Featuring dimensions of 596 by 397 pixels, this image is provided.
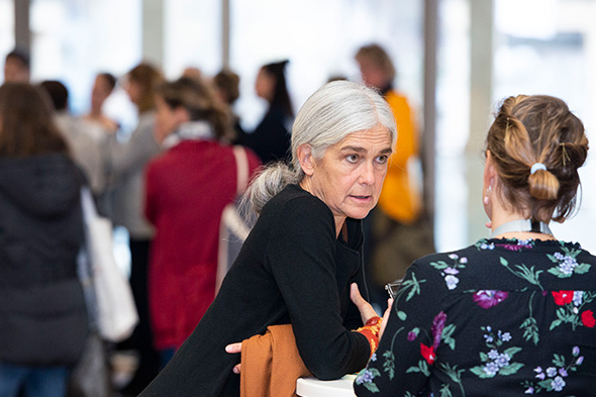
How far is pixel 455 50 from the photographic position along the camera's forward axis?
12392mm

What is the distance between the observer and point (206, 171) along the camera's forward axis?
761cm

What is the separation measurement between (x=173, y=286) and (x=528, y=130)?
15.7 feet

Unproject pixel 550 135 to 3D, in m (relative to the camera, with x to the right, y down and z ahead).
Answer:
(0.42, -0.10, 3.03)

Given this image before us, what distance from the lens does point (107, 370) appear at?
6.80 m

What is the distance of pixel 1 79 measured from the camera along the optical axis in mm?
12250

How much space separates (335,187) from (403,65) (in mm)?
8900

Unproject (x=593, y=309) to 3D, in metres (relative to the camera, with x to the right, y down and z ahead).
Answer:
(0.49, 0.18, 2.99)

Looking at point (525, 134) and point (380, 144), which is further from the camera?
point (380, 144)

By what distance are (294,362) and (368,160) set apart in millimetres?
472

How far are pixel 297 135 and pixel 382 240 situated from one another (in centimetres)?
636

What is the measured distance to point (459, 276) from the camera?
9.66 ft

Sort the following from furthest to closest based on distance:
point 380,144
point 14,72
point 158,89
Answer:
point 14,72 → point 158,89 → point 380,144

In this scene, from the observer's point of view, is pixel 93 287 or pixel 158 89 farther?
pixel 158 89

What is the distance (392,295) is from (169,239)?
414cm

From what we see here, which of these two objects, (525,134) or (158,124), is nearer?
(525,134)

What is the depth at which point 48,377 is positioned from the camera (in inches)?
254

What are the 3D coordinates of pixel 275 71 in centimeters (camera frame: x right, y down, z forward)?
(-13, -73, 1048)

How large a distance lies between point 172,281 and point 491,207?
4.62 metres

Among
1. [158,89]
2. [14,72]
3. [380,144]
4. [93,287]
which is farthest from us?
[14,72]

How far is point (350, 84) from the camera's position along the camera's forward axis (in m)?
3.72

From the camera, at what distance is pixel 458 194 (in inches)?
491

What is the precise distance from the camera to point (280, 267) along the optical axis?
3441mm
